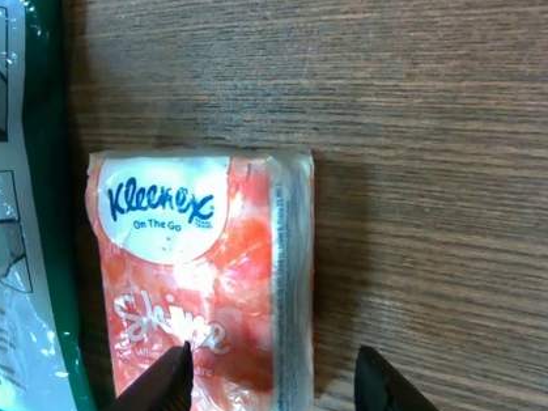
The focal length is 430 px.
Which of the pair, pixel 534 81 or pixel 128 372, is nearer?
pixel 534 81

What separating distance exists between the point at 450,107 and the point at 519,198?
0.03m

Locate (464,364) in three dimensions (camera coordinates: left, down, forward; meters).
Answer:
(-0.047, 0.039, 0.102)

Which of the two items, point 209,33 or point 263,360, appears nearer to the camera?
point 263,360

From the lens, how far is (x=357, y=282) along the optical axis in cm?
11.0

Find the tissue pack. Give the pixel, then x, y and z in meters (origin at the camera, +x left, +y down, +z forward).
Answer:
[205,278], at (0.015, 0.016, 0.095)

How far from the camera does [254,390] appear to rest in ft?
0.31

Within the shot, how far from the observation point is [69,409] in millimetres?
145

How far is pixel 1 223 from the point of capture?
128 mm

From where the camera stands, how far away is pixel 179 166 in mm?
93

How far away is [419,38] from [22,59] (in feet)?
0.36

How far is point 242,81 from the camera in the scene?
112mm

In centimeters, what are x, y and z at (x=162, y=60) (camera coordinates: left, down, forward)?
(3.2, -4.1, 12.1)

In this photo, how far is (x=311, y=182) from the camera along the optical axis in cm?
10.5

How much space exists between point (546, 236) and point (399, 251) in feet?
0.10

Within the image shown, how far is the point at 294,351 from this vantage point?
0.326 ft
